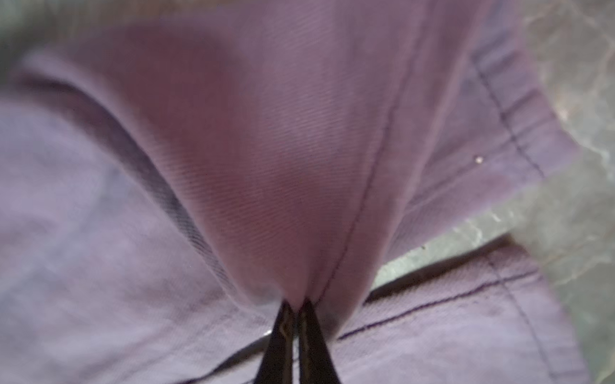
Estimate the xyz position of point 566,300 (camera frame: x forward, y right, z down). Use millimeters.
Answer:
(108, 105, 41)

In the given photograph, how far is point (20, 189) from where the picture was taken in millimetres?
75

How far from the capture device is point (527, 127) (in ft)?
0.283

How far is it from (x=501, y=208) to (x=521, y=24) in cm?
6.2

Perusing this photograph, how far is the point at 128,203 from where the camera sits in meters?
0.083

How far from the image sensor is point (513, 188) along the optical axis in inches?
3.66

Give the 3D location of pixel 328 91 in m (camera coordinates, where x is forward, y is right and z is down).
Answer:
(0.083, 0.007, -0.033)

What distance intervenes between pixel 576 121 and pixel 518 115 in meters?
0.027

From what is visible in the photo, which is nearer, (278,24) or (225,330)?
(278,24)

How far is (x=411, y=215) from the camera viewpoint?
0.095 meters

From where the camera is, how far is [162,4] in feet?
0.265

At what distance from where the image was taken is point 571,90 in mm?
91

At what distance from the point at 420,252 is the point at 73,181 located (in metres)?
0.131

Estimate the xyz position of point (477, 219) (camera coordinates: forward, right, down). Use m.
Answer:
(0.101, 0.067, 0.010)

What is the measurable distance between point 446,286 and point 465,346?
0.091 ft

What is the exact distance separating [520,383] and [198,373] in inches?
5.48

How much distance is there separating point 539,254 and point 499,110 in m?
0.059

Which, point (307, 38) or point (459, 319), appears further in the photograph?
point (459, 319)

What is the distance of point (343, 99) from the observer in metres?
0.084

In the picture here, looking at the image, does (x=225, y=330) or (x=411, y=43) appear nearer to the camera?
(x=411, y=43)

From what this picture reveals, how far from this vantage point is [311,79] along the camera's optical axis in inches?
3.24
